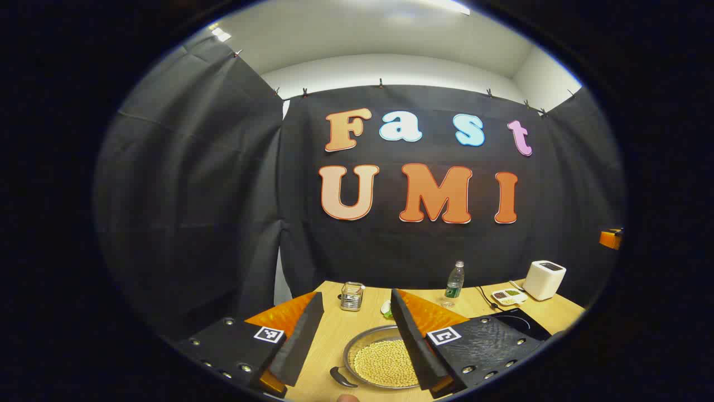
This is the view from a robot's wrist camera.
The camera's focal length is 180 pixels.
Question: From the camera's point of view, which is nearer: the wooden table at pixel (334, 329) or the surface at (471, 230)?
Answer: The wooden table at pixel (334, 329) is nearer the lens.

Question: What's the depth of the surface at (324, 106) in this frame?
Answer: Close to 97.4 centimetres.

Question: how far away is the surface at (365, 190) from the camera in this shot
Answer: Roughly 89.4 centimetres.

